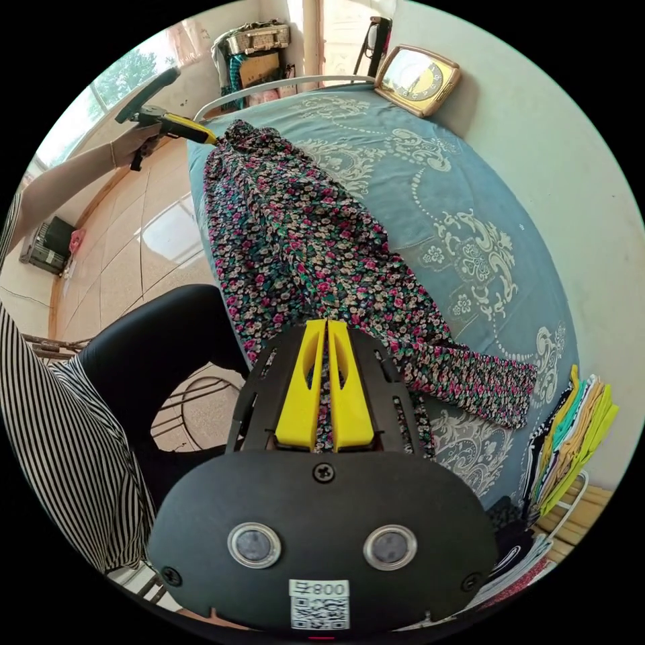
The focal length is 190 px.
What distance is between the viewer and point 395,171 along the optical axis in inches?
13.32

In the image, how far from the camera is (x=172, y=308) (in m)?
0.243

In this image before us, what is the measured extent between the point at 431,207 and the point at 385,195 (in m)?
0.110

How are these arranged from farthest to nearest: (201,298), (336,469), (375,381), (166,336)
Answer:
(201,298), (166,336), (375,381), (336,469)

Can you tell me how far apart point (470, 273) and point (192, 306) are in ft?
1.725

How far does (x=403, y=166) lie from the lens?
34.2 centimetres

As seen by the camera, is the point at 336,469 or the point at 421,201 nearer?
the point at 336,469

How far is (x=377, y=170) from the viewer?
0.337 m

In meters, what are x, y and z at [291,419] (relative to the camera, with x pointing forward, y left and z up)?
(0.064, 0.012, -0.033)

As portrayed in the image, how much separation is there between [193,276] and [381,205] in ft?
3.139

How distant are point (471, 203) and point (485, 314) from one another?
30.0cm

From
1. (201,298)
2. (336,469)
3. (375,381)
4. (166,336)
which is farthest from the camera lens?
(201,298)

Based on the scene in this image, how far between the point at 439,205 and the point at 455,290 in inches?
8.32

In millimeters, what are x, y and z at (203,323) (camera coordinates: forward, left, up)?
(280, 203, 9)

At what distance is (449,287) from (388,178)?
279 millimetres

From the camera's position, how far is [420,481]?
0.040 metres

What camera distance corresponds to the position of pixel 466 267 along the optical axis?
0.312m

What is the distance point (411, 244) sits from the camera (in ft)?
1.028

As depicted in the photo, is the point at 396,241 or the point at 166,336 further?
the point at 396,241

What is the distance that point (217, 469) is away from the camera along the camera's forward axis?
0.041 m

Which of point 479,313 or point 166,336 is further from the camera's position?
point 479,313

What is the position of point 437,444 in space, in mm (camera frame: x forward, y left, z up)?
(267, -203, -208)

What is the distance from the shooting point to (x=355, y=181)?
1.085 ft
